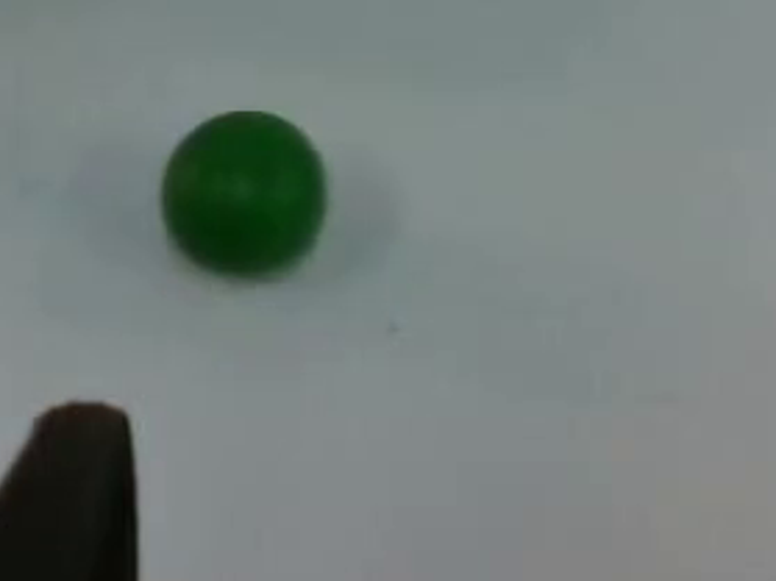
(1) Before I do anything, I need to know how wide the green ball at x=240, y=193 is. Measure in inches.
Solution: 1.7 inches.
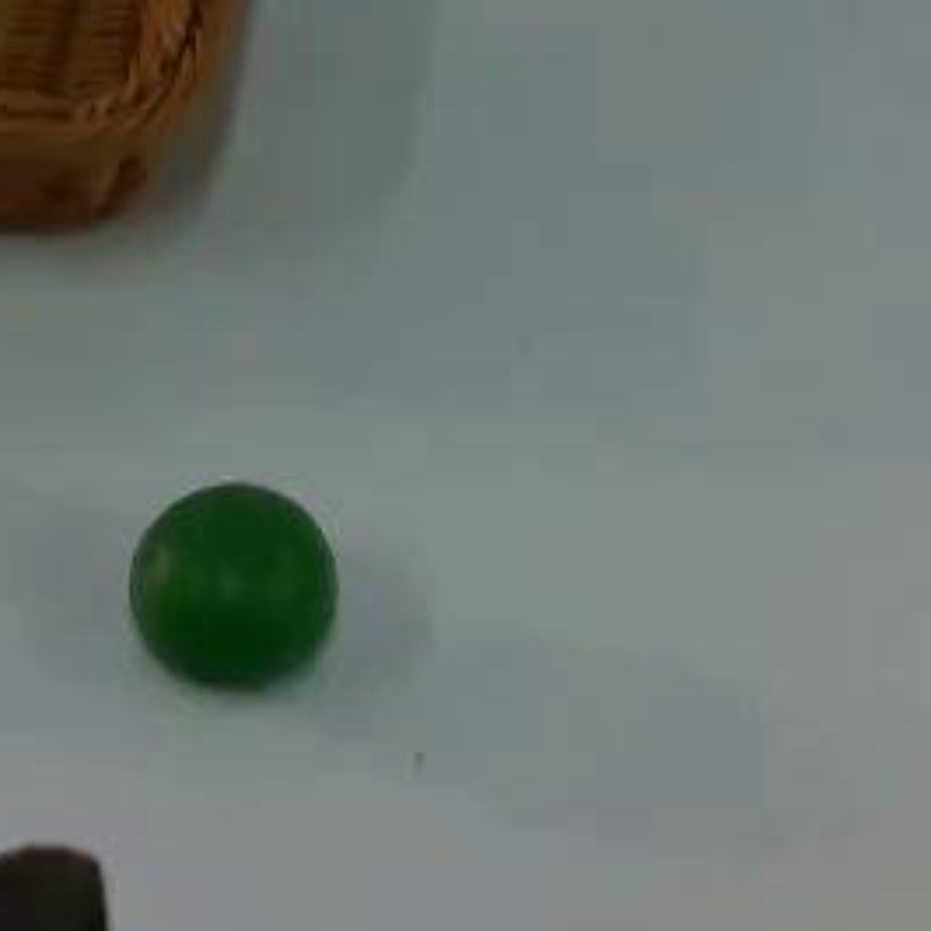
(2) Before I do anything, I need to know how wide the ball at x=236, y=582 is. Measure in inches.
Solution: 1.7 inches.
